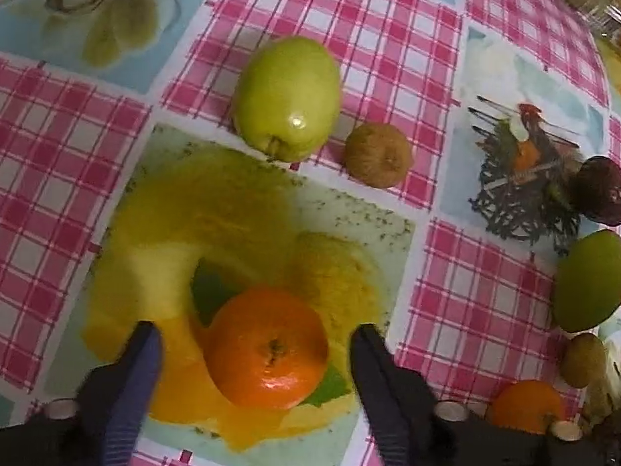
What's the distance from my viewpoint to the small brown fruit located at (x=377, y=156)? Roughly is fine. The camera is 6 in from the small brown fruit located at (x=377, y=156).
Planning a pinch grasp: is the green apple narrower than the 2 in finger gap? yep
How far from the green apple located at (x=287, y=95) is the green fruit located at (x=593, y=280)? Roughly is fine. Roughly 6 in in a straight line.
